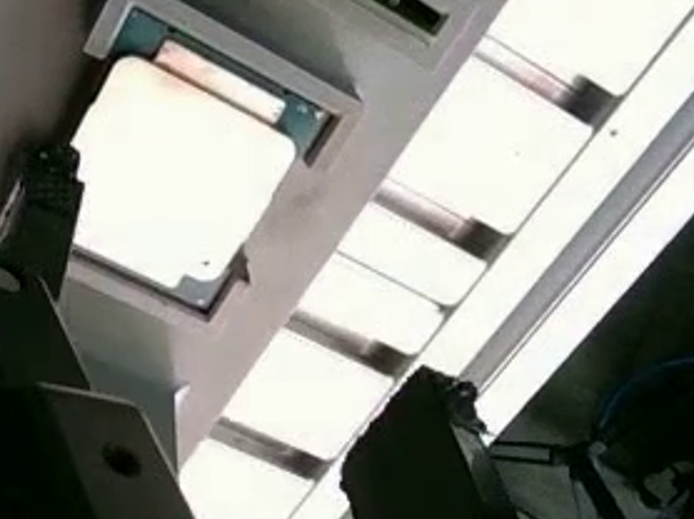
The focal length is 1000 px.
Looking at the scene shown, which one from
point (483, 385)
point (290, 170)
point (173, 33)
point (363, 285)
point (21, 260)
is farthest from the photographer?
point (483, 385)

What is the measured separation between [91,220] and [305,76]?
54 millimetres

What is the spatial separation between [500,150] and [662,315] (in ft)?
3.73

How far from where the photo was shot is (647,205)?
260 millimetres

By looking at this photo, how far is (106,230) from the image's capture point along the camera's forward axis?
0.701ft

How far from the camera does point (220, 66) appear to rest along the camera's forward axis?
206mm

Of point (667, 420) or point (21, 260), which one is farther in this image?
point (667, 420)

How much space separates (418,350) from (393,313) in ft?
0.05

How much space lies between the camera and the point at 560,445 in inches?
49.79

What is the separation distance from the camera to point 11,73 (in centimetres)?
20.8

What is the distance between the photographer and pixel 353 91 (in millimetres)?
223

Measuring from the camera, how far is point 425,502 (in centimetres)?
13.6

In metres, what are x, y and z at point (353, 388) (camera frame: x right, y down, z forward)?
(0.001, 0.035, 0.271)

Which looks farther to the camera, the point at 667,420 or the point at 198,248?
the point at 667,420

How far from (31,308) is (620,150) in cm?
17.9

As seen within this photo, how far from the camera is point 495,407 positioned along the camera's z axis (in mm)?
281

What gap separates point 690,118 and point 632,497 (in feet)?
4.14

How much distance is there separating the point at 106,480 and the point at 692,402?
1.35m

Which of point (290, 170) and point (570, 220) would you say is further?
point (570, 220)

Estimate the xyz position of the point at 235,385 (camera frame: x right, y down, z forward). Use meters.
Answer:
(-0.029, 0.032, 0.255)

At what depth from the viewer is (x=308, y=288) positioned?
254 millimetres

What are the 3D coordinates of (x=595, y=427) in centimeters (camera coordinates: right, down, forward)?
(32.9, 22.9, 139.0)

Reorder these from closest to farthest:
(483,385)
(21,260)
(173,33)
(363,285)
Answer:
(21,260)
(173,33)
(363,285)
(483,385)
